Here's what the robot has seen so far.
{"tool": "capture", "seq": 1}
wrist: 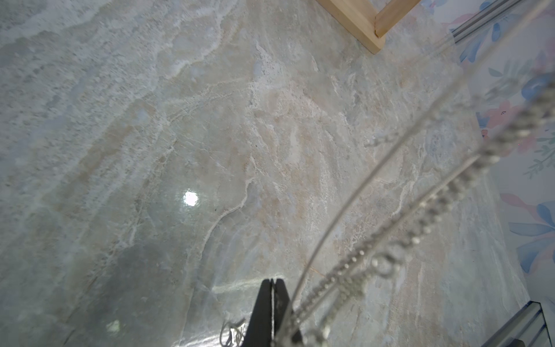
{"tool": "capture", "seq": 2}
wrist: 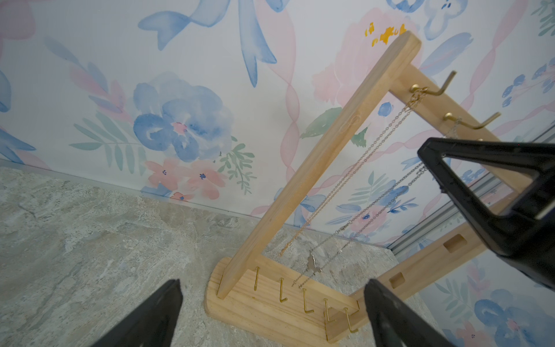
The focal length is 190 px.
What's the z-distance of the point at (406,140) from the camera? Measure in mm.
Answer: 437
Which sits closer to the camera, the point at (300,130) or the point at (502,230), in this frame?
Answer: point at (502,230)
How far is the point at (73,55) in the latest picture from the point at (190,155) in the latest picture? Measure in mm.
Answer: 182
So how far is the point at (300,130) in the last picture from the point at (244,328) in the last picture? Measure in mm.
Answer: 319
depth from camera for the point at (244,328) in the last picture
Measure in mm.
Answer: 288
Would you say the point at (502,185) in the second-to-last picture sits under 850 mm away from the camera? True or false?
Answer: true
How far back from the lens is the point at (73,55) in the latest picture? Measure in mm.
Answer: 238
